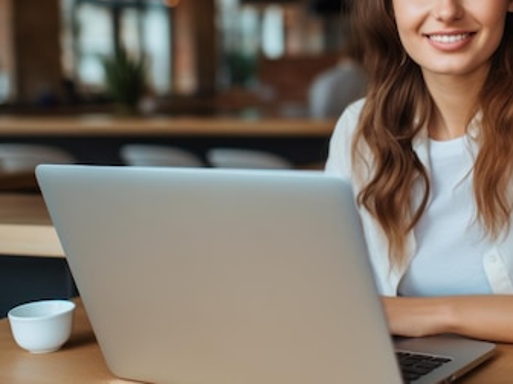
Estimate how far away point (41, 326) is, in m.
1.40
